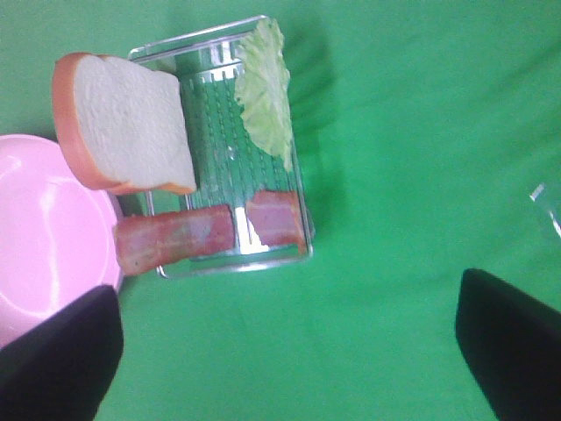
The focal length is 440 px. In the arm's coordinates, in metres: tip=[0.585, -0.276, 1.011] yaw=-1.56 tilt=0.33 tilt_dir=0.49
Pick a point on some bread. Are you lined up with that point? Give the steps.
Bread: at (117, 113)
Where the gripper would land: (320, 208)
Offset right in the picture ≈ -0.143 m
Offset up in the picture ≈ 0.075 m
Picture right, in the arm's axes = (cos(yaw), sin(yaw)) = (cos(-1.56), sin(-1.56)) = (0.011, -1.000)
Picture up, in the arm's axes = (-sin(yaw), cos(yaw)) = (1.000, 0.011)
Move = offset right · picture right + offset up · picture up = -0.143 · (0.011, -1.000) + 0.075 · (1.000, 0.011) = (0.073, 0.144) m
New position = tip + move = (0.585, -0.276) + (0.073, 0.144) = (0.658, -0.132) m
Length of the move = √(0.073² + 0.144²) = 0.161 m
Lined up (within 0.02 m)? 0.161 ≥ 0.02, so no
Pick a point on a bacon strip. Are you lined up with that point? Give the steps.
Bacon strip: at (149, 241)
Where the gripper would land: (320, 208)
Offset right in the picture ≈ -0.135 m
Offset up in the picture ≈ -0.024 m
Picture right, in the arm's axes = (cos(yaw), sin(yaw)) = (cos(-1.56), sin(-1.56)) = (0.011, -1.000)
Picture up, in the arm's axes = (-sin(yaw), cos(yaw)) = (1.000, 0.011)
Move = offset right · picture right + offset up · picture up = -0.135 · (0.011, -1.000) + (-0.024) · (1.000, 0.011) = (-0.025, 0.135) m
New position = tip + move = (0.585, -0.276) + (-0.025, 0.135) = (0.560, -0.141) m
Length of the move = √((-0.025)² + 0.135²) = 0.137 m
Lined up (within 0.02 m)? 0.137 ≥ 0.02, so no
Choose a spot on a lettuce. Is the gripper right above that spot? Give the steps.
Lettuce: at (261, 87)
Where the gripper would land: (320, 208)
Offset right in the picture ≈ -0.050 m
Offset up in the picture ≈ 0.104 m
Picture right, in the arm's axes = (cos(yaw), sin(yaw)) = (cos(-1.56), sin(-1.56)) = (0.011, -1.000)
Picture up, in the arm's axes = (-sin(yaw), cos(yaw)) = (1.000, 0.011)
Move = offset right · picture right + offset up · picture up = -0.050 · (0.011, -1.000) + 0.104 · (1.000, 0.011) = (0.103, 0.051) m
New position = tip + move = (0.585, -0.276) + (0.103, 0.051) = (0.688, -0.225) m
Length of the move = √(0.103² + 0.051²) = 0.115 m
Lined up (within 0.02 m)? 0.115 ≥ 0.02, so no
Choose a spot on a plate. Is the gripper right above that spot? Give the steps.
Plate: at (57, 223)
Where the gripper would land: (320, 208)
Offset right in the picture ≈ -0.258 m
Offset up in the picture ≈ -0.020 m
Picture right, in the arm's axes = (cos(yaw), sin(yaw)) = (cos(-1.56), sin(-1.56)) = (0.011, -1.000)
Picture up, in the arm's axes = (-sin(yaw), cos(yaw)) = (1.000, 0.011)
Move = offset right · picture right + offset up · picture up = -0.258 · (0.011, -1.000) + (-0.020) · (1.000, 0.011) = (-0.023, 0.258) m
New position = tip + move = (0.585, -0.276) + (-0.023, 0.258) = (0.562, -0.018) m
Length of the move = √((-0.023)² + 0.258²) = 0.259 m
Lined up (within 0.02 m)? 0.259 ≥ 0.02, so no
